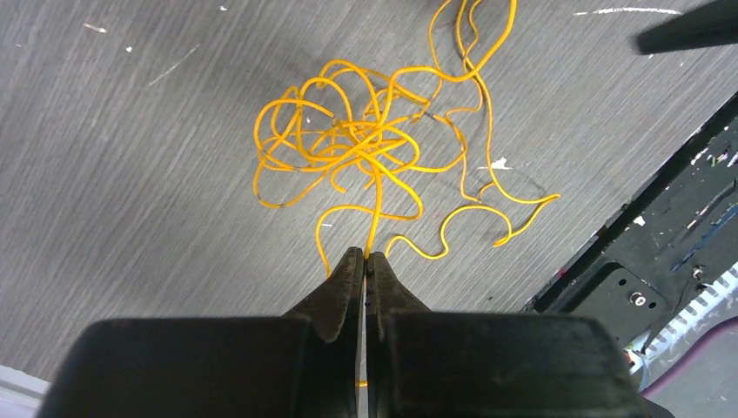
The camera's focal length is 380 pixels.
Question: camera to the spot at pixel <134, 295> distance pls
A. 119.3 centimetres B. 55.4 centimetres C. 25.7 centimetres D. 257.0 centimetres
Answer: C. 25.7 centimetres

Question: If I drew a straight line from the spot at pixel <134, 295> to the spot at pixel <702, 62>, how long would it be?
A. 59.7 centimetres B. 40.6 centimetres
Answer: B. 40.6 centimetres

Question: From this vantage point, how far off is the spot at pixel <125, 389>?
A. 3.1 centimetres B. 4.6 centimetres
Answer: A. 3.1 centimetres

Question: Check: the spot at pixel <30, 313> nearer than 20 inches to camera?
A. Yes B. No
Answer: A. Yes

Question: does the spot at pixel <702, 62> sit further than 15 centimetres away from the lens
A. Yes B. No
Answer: A. Yes

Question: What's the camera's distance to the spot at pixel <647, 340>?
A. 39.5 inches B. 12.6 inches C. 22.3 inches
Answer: B. 12.6 inches

